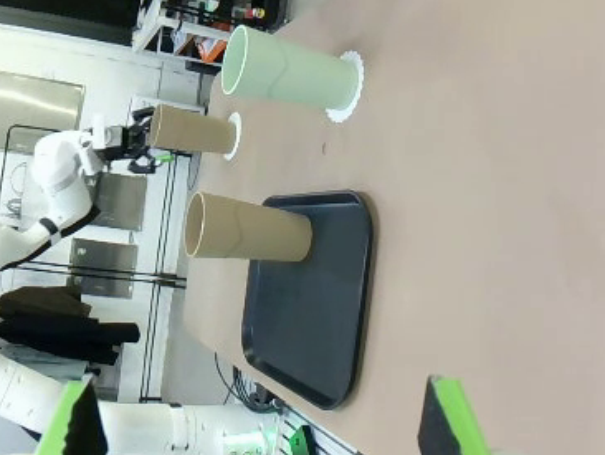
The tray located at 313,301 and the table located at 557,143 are 42 cm apart.
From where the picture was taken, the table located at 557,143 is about 45 cm away.
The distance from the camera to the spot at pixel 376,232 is 67 cm.
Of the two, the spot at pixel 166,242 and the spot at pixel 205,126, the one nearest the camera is the spot at pixel 205,126.
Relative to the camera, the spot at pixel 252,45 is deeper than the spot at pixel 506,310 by 19 cm.
